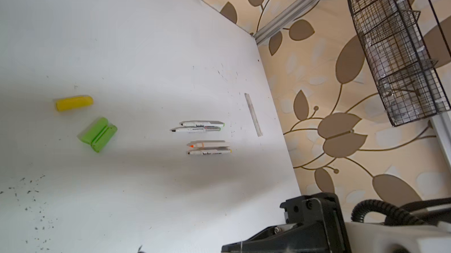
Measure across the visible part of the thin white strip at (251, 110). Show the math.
Real size ≈ 13.7 cm
Opposite edges: (246, 93), (260, 136)
Size in pixels = √((260 − 246)² + (136 − 93)²) = 45 px
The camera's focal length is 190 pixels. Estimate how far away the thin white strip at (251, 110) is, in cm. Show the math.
Depth = focal length × real size ÷ size in pixels = 190 × 13.7 ÷ 45 = 57.8 cm
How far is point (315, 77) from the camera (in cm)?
72.6
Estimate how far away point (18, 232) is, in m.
0.187
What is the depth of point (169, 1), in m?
0.452
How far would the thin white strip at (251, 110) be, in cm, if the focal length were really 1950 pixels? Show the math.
Depth = focal length × real size ÷ size in pixels = 1950 × 13.7 ÷ 45 = 593.7 cm
